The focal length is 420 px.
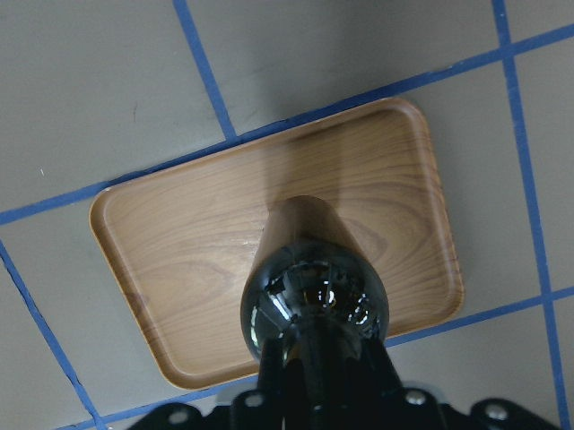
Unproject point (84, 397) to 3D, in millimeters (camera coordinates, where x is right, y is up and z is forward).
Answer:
(-218, -193, 441)

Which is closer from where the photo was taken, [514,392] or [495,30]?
[495,30]

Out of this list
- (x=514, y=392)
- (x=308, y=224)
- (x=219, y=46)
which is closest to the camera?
(x=308, y=224)

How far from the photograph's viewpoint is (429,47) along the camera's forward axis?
34.7cm

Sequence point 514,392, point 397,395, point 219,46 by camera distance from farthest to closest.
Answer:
point 514,392 > point 219,46 > point 397,395

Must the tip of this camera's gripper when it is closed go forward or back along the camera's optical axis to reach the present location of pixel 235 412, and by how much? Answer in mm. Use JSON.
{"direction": "back", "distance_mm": 50}

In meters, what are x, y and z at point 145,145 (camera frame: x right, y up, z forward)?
(-0.126, 0.062, 0.365)

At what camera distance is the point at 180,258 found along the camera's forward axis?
39.6 cm

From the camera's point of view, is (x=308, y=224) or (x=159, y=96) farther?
(x=159, y=96)

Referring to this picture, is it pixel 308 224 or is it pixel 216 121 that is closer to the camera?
pixel 308 224

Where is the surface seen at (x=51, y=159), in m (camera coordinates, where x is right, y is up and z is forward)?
(-0.210, 0.050, 0.367)

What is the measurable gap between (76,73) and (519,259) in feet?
1.435

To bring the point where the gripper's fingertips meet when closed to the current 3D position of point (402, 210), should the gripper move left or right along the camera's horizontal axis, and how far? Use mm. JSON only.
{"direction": "right", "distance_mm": 92}

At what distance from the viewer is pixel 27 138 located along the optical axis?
36.1cm

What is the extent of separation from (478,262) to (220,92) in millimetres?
291

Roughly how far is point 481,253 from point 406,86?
0.176m

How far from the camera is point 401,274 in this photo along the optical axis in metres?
0.406

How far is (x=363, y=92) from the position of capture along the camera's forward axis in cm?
35.6

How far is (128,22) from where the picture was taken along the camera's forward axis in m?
0.336

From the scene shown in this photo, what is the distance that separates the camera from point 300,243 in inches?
8.54

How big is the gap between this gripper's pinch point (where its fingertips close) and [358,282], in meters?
0.049

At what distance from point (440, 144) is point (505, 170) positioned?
0.218 ft

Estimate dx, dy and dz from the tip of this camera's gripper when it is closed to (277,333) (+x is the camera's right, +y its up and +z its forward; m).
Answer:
(-0.018, 0.005, 0.027)

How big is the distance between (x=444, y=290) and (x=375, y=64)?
0.226 meters

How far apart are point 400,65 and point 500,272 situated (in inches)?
8.80

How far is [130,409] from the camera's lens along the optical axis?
44.8 cm

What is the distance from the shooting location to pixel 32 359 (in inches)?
16.79
